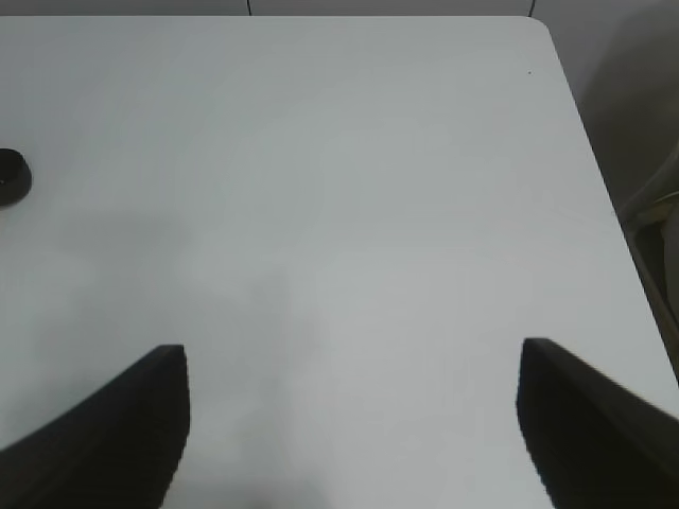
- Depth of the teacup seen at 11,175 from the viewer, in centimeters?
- Somewhere near 41.1 cm.
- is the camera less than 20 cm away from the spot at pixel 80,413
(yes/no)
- Yes
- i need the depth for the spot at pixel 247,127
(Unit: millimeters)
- Its depth is about 484 mm.
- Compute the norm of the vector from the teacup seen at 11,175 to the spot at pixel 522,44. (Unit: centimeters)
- My estimate is 50.7 cm.
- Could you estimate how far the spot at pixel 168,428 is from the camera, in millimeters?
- Roughly 108 mm.
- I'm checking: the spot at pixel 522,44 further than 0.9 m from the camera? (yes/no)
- No
